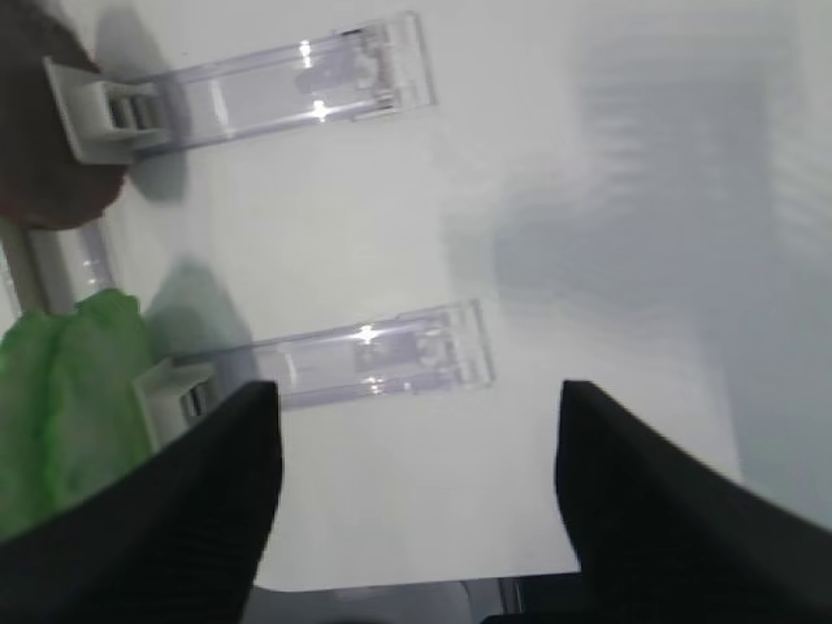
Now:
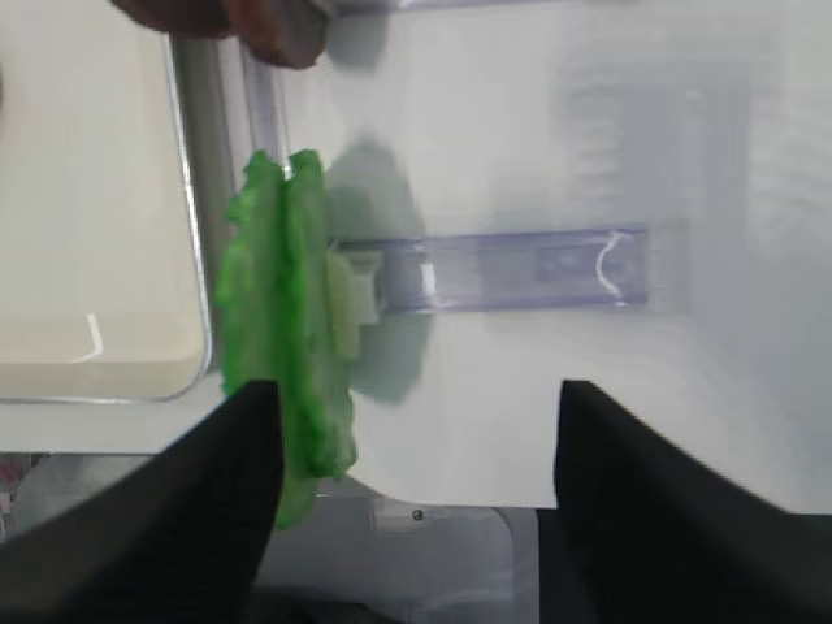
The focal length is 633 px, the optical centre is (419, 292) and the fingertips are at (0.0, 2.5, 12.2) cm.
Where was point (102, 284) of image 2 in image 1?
out of view
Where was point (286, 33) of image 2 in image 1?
[40, 206]
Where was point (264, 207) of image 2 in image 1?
[21, 367]
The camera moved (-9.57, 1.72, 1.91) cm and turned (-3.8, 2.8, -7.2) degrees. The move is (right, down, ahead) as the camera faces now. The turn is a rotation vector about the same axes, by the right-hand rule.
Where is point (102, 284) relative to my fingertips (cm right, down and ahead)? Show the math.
Same point in image 1: out of view, so can't triangulate
Depth ≈ 29.4 cm
Right of the camera = (x − centre x) × depth / focal length = (102 − 419) × 29.4 / 633 = -14.7 cm
Down from the camera = (y − centre y) × depth / focal length = (284 − 292) × 29.4 / 633 = -0.4 cm
From the fingertips = (right, down, depth) − fingertips = (-14.7, -0.4, 29.4) − (0.0, 2.5, 12.2) = (-14.7, -2.9, 17.2) cm
If I closed now, would that point be between the fingertips? no
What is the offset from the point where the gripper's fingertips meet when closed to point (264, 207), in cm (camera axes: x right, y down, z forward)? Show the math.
Same point in image 1: (21, 367)
Lens distortion: small
With the camera's turn undone = (21, 367) rotated by (3.8, -2.8, 7.2) degrees = (-26, 273)
Shift in x = -26 − 264 = -290 px
Pixels from centre = -26 − 419 = -445 px
Depth = (focal length × move right − pixels from centre × move ahead) / shift = (633 × (-9.57) − (-445) × 1.91) / (-290) = (-6057.81 − (-849.95)) / (-290) = -5207.86 / (-290) = 18.0 cm
Right of the camera = (x − centre x) × depth / focal length = (264 − 419) × 18.0 / 633 = -4.4 cm
Down from the camera = (y − centre y) × depth / focal length = (207 − 292) × 18.0 / 633 = -2.4 cm
From the fingertips = (right, down, depth) − fingertips = (-4.4, -2.4, 18.0) − (0.0, 2.5, 12.2) = (-4.4, -4.9, 5.8) cm
If I closed now, would that point be between the fingertips? no
